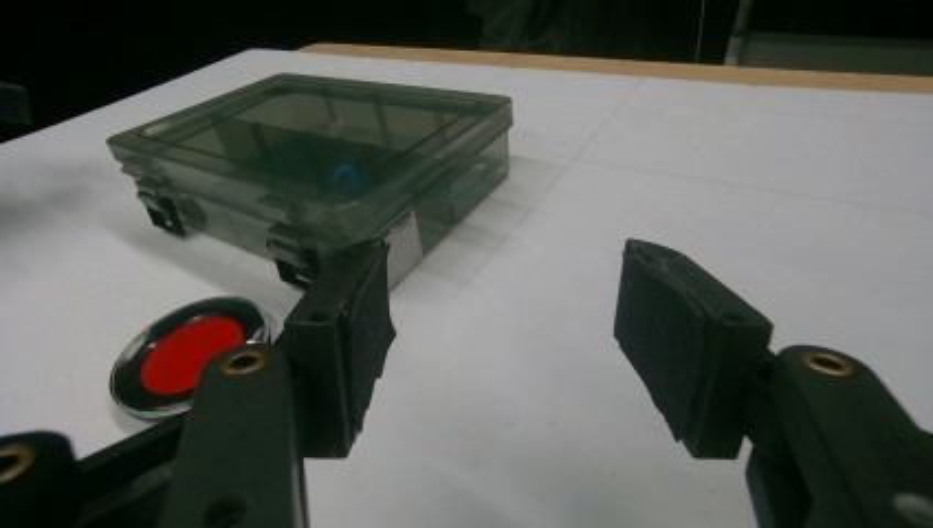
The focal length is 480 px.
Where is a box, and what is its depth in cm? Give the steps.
Location: (306, 166)
Opposite edges: (120, 161), (483, 198)
Apparent size = sqrt((483 - 120)**2 + (198 - 161)**2) = 365 px
Physical size ~ 20.7 cm
Distance = focal length * physical size / apparent size = 480 * 20.7 / 365 = 27.2 cm
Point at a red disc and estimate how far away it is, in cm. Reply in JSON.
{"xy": [179, 357], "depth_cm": 19.1}
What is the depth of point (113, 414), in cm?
18.3
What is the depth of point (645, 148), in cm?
29.7
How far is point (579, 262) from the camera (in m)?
0.221
